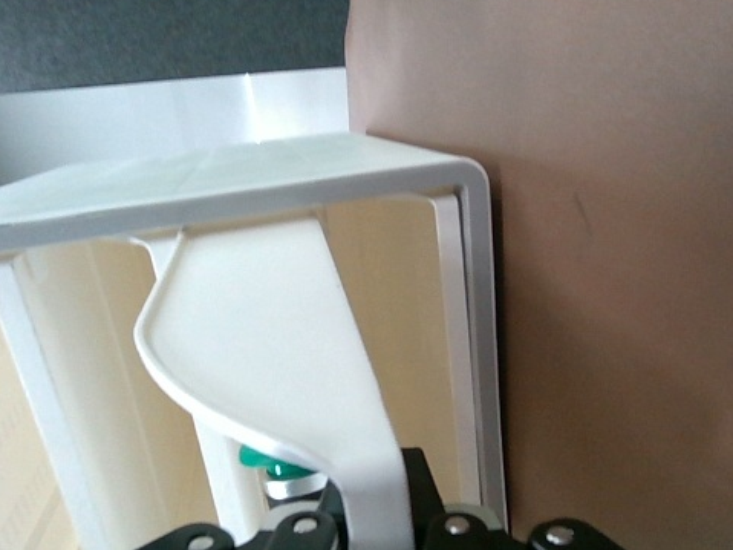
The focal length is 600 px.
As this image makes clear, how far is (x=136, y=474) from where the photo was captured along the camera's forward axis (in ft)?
1.228

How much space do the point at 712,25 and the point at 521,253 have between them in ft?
0.484

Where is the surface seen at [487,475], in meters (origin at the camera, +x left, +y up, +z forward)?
(-0.070, -0.116, 0.338)

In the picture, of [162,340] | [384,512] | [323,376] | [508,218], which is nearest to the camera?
[384,512]

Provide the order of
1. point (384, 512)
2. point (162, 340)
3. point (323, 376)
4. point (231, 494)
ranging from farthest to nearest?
point (231, 494) → point (162, 340) → point (323, 376) → point (384, 512)

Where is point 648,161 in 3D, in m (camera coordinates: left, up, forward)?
(-0.085, 0.034, 0.172)

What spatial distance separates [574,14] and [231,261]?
0.155 m

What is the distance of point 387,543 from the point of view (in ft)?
0.396

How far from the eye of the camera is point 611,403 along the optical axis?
0.214m

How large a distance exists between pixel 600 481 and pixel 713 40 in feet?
0.550

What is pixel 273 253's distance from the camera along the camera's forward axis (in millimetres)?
240

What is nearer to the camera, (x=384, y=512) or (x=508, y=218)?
(x=384, y=512)

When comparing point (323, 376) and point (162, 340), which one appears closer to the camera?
point (323, 376)

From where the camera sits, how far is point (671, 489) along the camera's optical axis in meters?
0.183

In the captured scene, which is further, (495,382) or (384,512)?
(495,382)

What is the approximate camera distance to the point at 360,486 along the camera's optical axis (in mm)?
121

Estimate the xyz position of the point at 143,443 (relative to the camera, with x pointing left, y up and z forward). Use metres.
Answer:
(0.147, -0.111, 0.404)

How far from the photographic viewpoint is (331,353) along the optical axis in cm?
16.3

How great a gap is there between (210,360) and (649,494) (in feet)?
0.499

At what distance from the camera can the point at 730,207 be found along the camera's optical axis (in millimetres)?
141

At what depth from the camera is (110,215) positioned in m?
0.260

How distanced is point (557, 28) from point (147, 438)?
358mm

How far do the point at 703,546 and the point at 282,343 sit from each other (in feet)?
0.462
